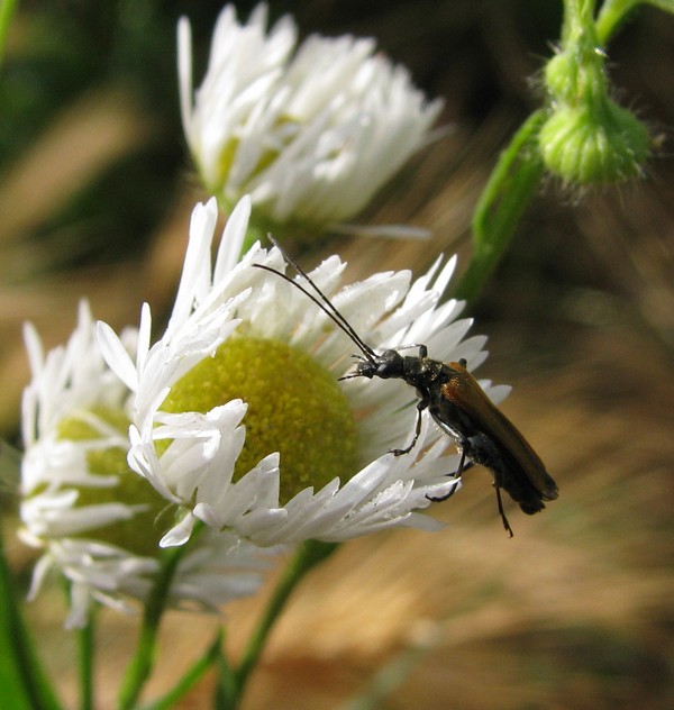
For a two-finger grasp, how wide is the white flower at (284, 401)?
14 millimeters
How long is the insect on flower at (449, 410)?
16 millimeters
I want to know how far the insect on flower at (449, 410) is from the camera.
61 millimeters
